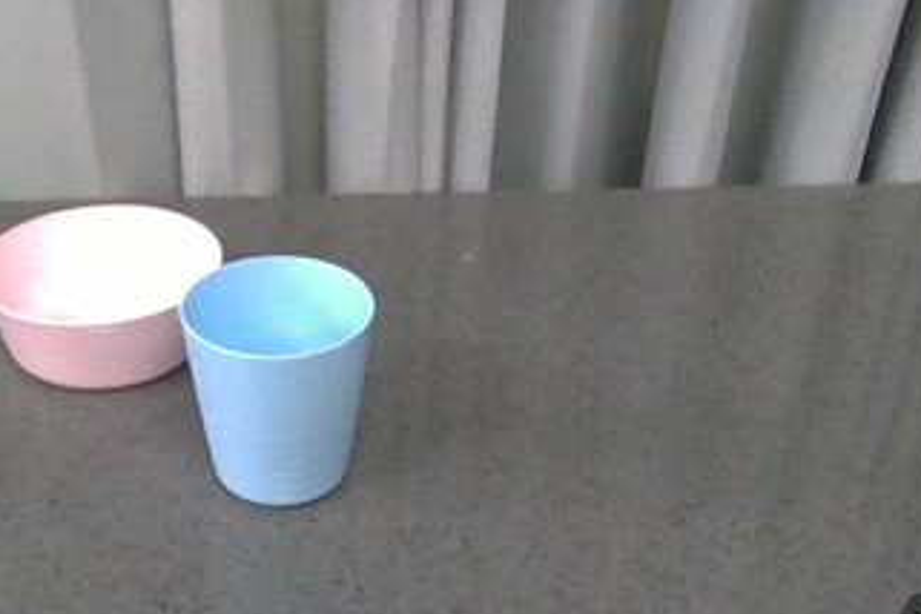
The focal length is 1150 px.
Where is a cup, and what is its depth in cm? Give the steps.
Position in the image: (276, 325)
Edges: (278, 256), (278, 503)
Apparent size = 503 − 256 = 247 px
Real size ≈ 10.3 cm
Depth = focal length × real size ÷ apparent size = 1150 × 10.3 ÷ 247 = 48.0 cm
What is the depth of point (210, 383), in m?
0.440
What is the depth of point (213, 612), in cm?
42.2
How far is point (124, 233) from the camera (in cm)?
60.8
